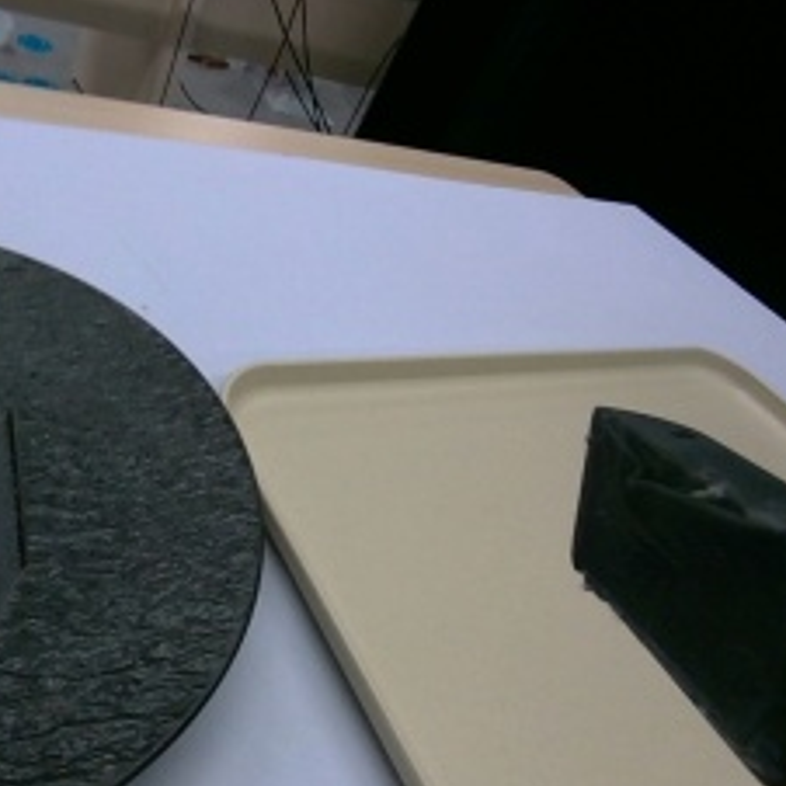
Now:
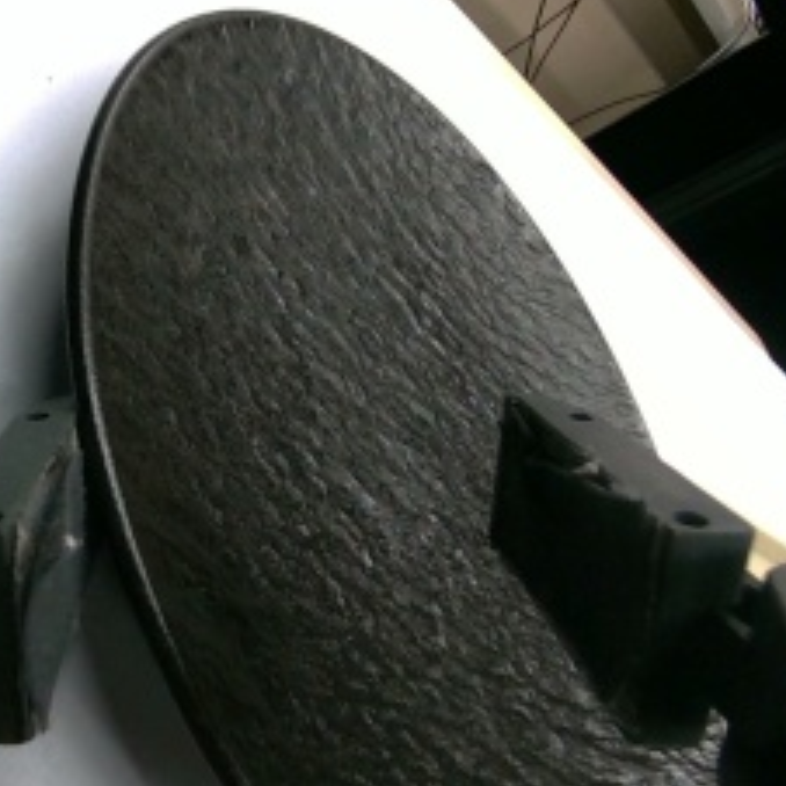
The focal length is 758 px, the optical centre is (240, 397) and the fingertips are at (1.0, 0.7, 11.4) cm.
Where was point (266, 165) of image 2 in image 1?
out of view
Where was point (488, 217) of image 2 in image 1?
out of view
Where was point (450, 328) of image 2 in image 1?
out of view
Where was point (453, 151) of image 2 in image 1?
out of view
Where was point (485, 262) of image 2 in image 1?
out of view
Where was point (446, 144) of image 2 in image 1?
out of view
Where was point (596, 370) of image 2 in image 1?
[117, 331]
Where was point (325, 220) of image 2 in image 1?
out of view
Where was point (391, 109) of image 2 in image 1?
out of view
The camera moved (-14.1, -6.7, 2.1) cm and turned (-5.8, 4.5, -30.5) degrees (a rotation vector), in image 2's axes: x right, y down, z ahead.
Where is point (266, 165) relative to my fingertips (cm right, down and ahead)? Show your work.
In image 1: out of view, so can't triangulate
Estimated depth ≈ 15.7 cm
Right of the camera = (x − centre x) × depth ÷ focal length = (266 − 240) × 15.7 ÷ 758 = 0.5 cm
Down from the camera = (y − centre y) × depth ÷ focal length = (165 − 397) × 15.7 ÷ 758 = -4.8 cm
Offset = (right, down, depth) − fingertips = (0.5, -4.8, 15.7) − (1.0, 0.7, 11.4) = (-0.5, -5.5, 4.3) cm
Would the fingertips close on that exact spot? no
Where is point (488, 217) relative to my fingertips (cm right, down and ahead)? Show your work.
In image 1: out of view, so can't triangulate
Estimated depth ≈ 22.3 cm
Right of the camera = (x − centre x) × depth ÷ focal length = (488 − 240) × 22.3 ÷ 758 = 7.3 cm
Down from the camera = (y − centre y) × depth ÷ focal length = (217 − 397) × 22.3 ÷ 758 = -5.3 cm
Offset = (right, down, depth) − fingertips = (7.3, -5.3, 22.3) − (1.0, 0.7, 11.4) = (6.3, -6.0, 10.9) cm
Would the fingertips close on that exact spot? no
